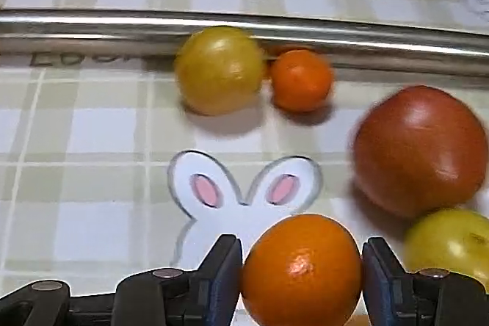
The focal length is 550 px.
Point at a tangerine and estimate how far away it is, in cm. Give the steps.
Position in the image: (302, 81)
Edge pixels: (269, 82), (334, 82)
Size in pixels = 334 - 269 = 65 px
Physical size ~ 3.5 cm
Distance from the camera = focal length * physical size / size in pixels = 550 * 3.5 / 65 = 29.6 cm
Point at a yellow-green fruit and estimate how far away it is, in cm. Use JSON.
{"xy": [219, 70], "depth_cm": 27.2}
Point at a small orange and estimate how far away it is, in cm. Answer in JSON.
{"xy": [302, 274], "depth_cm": 13.9}
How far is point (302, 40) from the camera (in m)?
0.319
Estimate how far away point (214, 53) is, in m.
0.272
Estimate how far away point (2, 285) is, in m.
0.206
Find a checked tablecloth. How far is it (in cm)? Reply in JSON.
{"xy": [15, 150], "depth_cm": 25.6}
